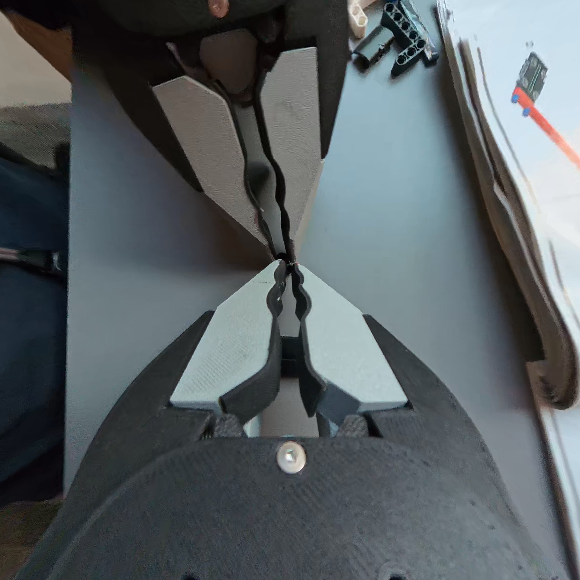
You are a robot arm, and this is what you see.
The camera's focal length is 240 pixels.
<question>Camera-to-point 532,175 range (cm)? Answer in a sentence.</question>
<answer>The estimated depth of point 532,175 from the camera is 13.9 centimetres.</answer>
<question>Camera-to-point 288,48 range (cm)? Answer in a sentence.</question>
<answer>The estimated depth of point 288,48 from the camera is 9.2 centimetres.</answer>
<question>Camera-to-point 25,506 range (cm)? Answer in a sentence.</question>
<answer>The estimated depth of point 25,506 from the camera is 86.2 centimetres.</answer>
<question>Camera-to-point 223,283 range (cm)? Answer in a sentence.</question>
<answer>The estimated depth of point 223,283 from the camera is 16.8 centimetres.</answer>
<question>Camera-to-point 463,158 range (cm)? Answer in a sentence.</question>
<answer>The estimated depth of point 463,158 from the camera is 16.4 centimetres.</answer>
<question>Camera-to-point 340,173 range (cm)? Answer in a sentence.</question>
<answer>The estimated depth of point 340,173 from the camera is 16.7 centimetres.</answer>
<question>Work out how far point 137,278 is from the camera's viewpoint. (Unit: cm) Answer in a sentence.</question>
<answer>Point 137,278 sits 17.0 centimetres from the camera.</answer>
